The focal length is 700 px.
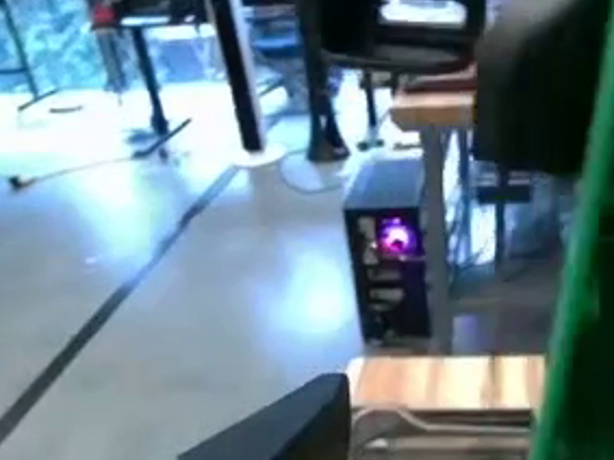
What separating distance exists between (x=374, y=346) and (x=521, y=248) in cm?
64.6

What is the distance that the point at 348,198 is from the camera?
7.157ft

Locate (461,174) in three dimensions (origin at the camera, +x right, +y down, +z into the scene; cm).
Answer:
(56.7, -20.6, 255.5)

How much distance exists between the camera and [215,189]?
12.456 feet

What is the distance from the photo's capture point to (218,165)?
4.113 m

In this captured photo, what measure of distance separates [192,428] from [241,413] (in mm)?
143

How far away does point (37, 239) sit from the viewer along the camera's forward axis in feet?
11.707

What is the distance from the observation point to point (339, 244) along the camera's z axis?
303.4 centimetres

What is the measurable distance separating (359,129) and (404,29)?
381.5cm

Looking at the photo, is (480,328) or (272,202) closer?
(480,328)

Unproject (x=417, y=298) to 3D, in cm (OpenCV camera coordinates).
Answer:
(35.0, 21.5, 219.6)

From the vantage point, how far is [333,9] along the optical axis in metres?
0.160

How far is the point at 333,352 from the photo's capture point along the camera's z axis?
2.335m

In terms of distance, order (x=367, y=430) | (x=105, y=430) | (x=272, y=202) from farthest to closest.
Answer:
(x=272, y=202), (x=105, y=430), (x=367, y=430)

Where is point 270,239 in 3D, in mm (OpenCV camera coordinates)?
(-143, 46, 3163)

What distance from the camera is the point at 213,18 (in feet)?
12.249

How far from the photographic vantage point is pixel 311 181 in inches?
146.52

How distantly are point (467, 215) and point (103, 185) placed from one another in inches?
89.91

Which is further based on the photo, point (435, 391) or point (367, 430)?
point (435, 391)

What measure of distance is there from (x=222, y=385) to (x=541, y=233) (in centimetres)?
123.4

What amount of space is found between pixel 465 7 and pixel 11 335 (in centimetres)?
287.1

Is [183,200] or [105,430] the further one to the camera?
[183,200]

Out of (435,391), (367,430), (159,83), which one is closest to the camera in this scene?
(367,430)
